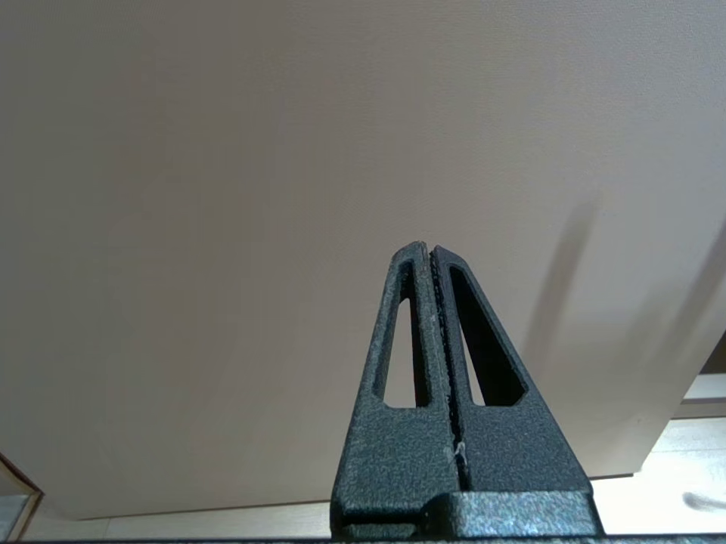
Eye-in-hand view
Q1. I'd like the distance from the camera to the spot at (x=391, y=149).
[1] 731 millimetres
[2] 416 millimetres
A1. 2

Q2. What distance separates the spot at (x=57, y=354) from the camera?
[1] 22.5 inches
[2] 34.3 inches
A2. 1

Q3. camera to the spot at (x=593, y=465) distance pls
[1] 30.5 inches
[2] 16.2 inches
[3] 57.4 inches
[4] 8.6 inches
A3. 1

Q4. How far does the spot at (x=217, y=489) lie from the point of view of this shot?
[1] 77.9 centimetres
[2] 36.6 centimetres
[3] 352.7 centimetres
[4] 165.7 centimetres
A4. 1

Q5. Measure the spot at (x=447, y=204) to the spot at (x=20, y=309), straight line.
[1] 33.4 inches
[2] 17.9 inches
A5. 2

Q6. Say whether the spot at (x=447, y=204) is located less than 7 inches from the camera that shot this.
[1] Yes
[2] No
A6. 2

